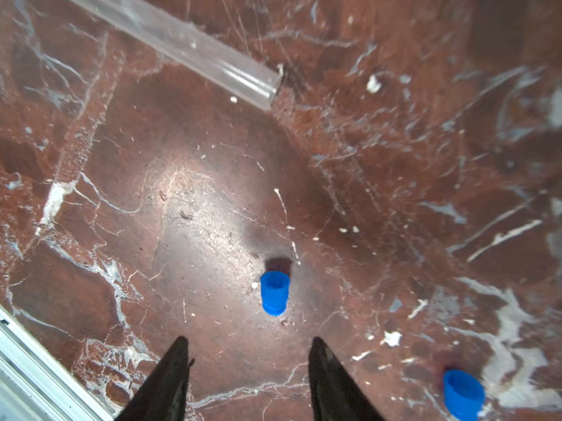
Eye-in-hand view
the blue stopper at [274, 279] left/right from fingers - 0.015 metres to the right
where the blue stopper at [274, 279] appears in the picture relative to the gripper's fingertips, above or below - above
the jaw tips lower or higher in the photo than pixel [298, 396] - higher
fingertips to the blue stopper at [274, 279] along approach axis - 0.041 metres
